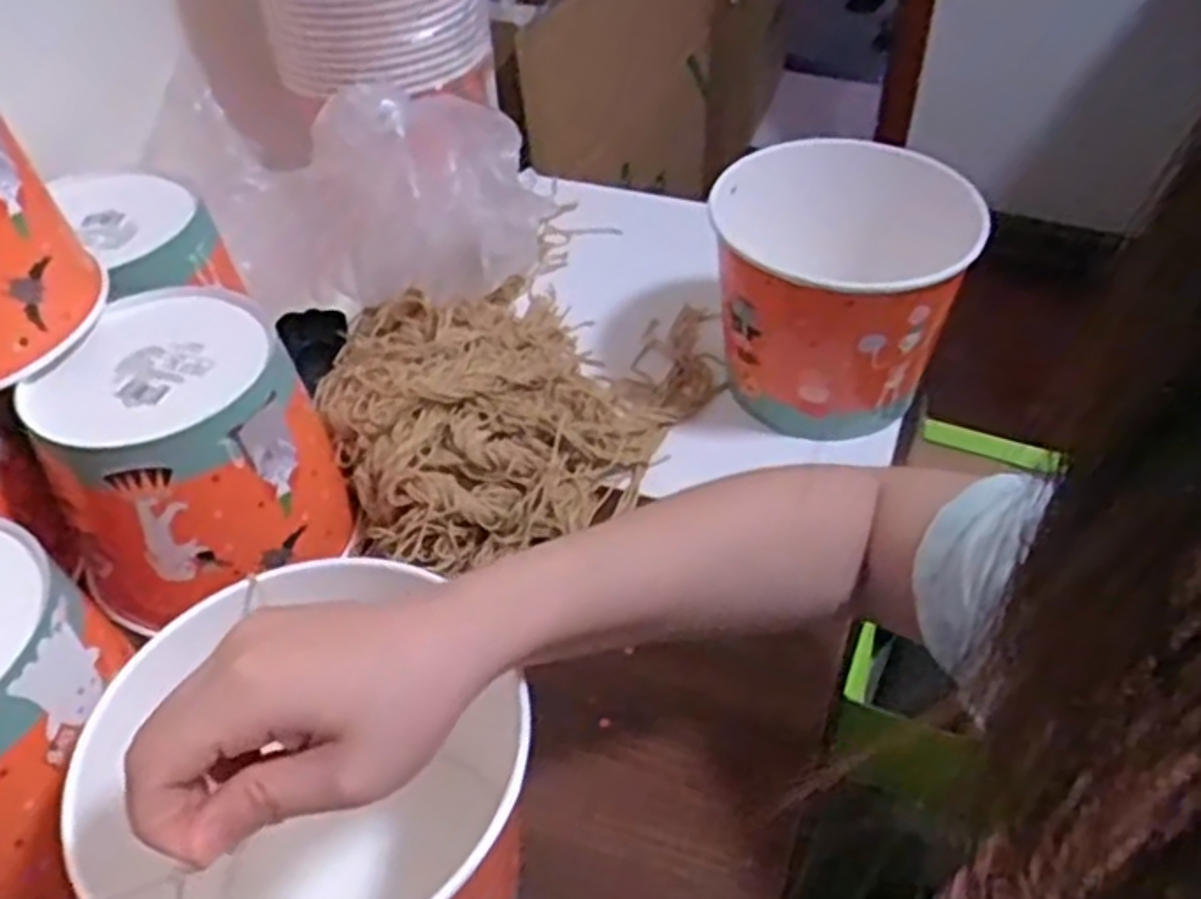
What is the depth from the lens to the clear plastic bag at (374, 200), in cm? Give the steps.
Opposite edges: (147, 143), (554, 211)
True size across the line of sight ~ 28.8 cm
Apparent size = sqrt((554 - 147)**2 + (211 - 143)**2) = 413 px
Focal length ~ 1000 px
Distance = focal length * true size / apparent size = 1000 * 28.8 / 413 = 69.7 cm
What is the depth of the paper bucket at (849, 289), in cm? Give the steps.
Opposite edges: (849, 138), (849, 438)
True size across the line of sight ~ 19.4 cm
Apparent size = 438 - 138 = 300 px
Distance = focal length * true size / apparent size = 1000 * 19.4 / 300 = 64.7 cm
